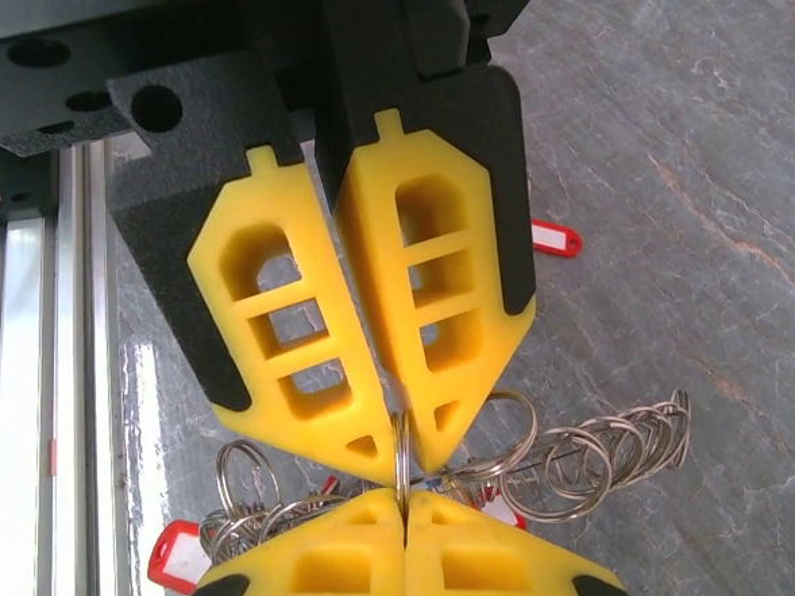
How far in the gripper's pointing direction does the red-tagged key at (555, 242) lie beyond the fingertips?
27.7 centimeters
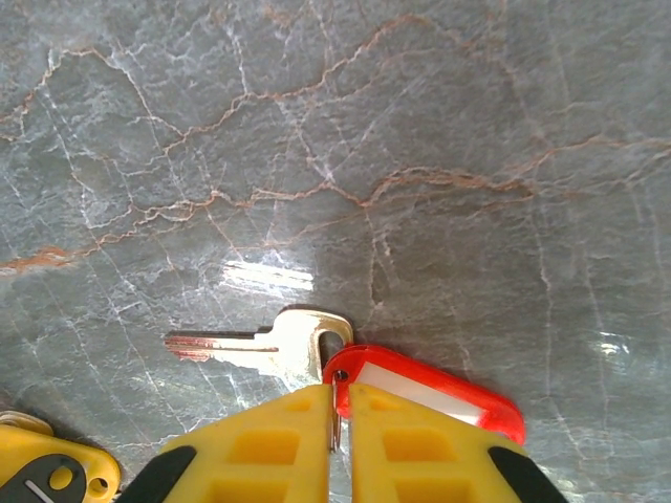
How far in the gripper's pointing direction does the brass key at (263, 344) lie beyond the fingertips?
1.3 centimeters
